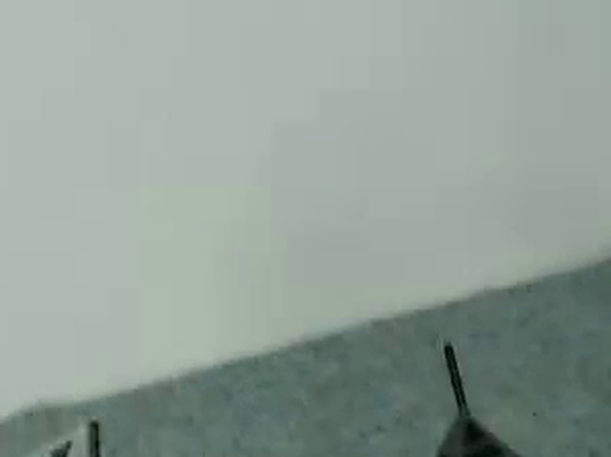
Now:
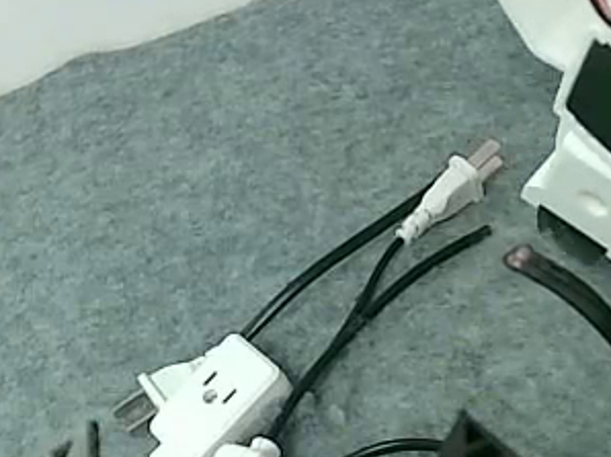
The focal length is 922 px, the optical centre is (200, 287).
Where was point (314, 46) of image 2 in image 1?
[241, 423]
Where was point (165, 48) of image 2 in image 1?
[111, 406]
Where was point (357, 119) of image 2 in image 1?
out of view
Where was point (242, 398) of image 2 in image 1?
out of view
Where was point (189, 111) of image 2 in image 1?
out of view
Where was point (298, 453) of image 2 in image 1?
out of view
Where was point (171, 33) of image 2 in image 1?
[116, 393]
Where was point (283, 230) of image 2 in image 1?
out of view
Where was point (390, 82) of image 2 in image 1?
out of view
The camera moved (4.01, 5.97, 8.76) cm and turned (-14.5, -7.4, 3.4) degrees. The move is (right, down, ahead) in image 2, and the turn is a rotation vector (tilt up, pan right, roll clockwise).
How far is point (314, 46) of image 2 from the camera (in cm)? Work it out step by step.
In image 1: (241, 423)
Lens distortion: small
Corrected for the turn = (241, 423) rotated by (14.5, 7.4, -3.4) degrees = (363, 182)
Disparity in y = 182 - 46 = 136 px
Pixels from centre = 182 - 287 = -105 px
Depth = (focal length * move down - pixels from centre * move ahead) / disparity = (922 * 5.97 - (-105) * 8.76) / 136 = (5504.34 - (-919.8)) / 136 = 6424.14 / 136 = 47.2 cm
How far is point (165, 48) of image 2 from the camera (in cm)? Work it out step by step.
In image 1: (111, 406)
Lens distortion: small
Corrected for the turn = (111, 406) rotated by (14.5, 7.4, -3.4) degrees = (231, 173)
Disparity in y = 173 - 48 = 125 px
Pixels from centre = 173 - 287 = -114 px
Depth = (focal length * move down - pixels from centre * move ahead) / disparity = (922 * 5.97 - (-114) * 8.76) / 125 = (5504.34 - (-998.64)) / 125 = 6502.98 / 125 = 52.0 cm
